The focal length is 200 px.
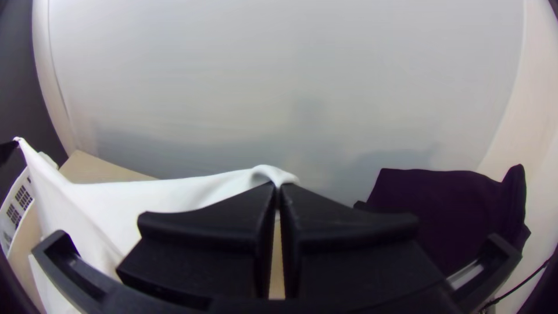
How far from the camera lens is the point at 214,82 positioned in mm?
413

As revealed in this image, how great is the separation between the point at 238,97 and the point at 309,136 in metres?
0.181

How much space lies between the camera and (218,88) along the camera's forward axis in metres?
0.419

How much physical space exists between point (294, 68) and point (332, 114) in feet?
0.420

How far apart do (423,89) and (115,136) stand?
0.969 meters

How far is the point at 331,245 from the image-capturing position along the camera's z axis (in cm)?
3.7

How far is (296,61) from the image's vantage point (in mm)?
367

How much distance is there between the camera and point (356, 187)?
520 millimetres

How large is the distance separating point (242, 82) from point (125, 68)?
36.3 centimetres

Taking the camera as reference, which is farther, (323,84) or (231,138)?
(231,138)

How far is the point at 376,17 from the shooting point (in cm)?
29.1

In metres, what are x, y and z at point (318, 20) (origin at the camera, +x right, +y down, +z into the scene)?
(0.070, -0.205, 0.316)

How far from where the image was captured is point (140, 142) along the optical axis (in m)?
0.555

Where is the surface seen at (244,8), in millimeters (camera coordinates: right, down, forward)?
(-65, -235, 319)

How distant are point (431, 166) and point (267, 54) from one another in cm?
53.2

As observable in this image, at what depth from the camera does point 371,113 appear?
401 mm

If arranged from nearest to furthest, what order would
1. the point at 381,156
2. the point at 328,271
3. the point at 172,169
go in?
1. the point at 328,271
2. the point at 381,156
3. the point at 172,169

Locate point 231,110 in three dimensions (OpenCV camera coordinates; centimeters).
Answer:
(-11.1, -5.2, 44.6)

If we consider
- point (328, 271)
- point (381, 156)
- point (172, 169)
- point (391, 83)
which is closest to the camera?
point (328, 271)

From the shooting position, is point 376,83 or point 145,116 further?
point 145,116

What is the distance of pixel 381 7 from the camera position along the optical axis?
0.279 meters

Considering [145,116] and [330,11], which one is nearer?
[330,11]

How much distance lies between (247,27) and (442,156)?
597 mm
